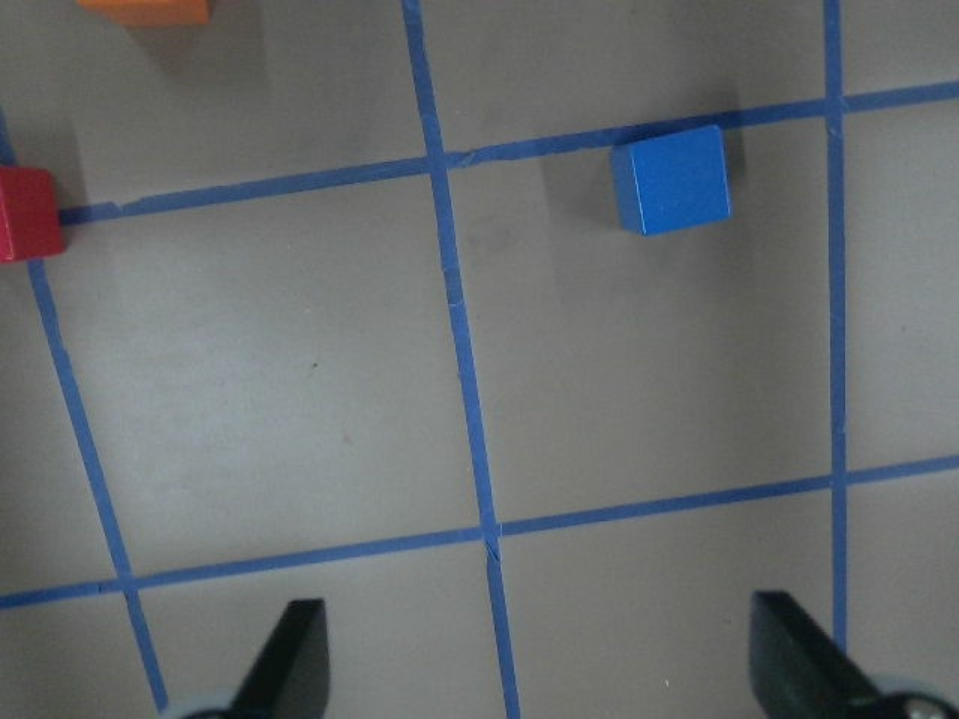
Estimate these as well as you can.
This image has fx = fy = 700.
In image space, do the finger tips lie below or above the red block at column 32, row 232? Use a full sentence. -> In the picture, the finger tips are below the red block at column 32, row 232.
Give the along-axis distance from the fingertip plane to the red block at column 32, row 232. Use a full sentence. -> The approach-axis offset between the TCP and the red block at column 32, row 232 is 23.4 cm.
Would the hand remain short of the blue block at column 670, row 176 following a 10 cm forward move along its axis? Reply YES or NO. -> YES
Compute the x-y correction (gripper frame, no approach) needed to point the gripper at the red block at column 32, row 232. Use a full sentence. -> To center the red block at column 32, row 232 on the tool axis, the gripper moves 26.1 cm to the left and 10.2 cm up.
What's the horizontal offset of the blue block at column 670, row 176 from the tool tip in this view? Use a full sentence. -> Taken left-right from the claw, the blue block at column 670, row 176 is located 8.7 cm to the right.
